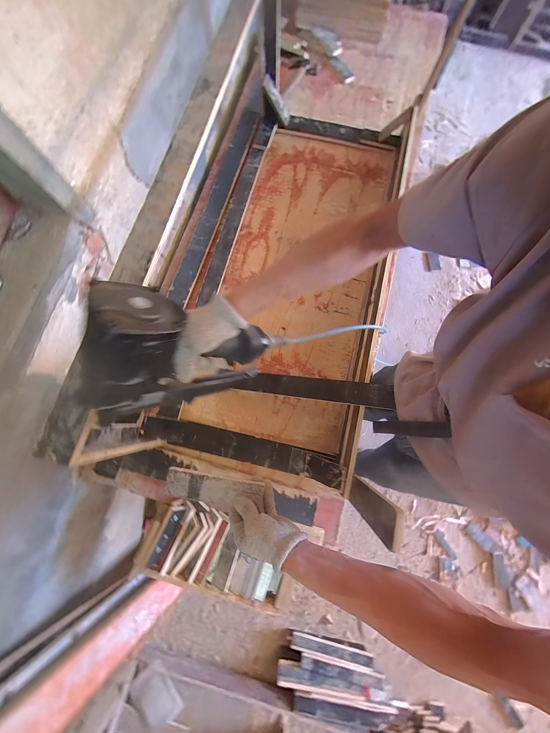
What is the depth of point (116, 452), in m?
0.52
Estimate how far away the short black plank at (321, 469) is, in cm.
67.3
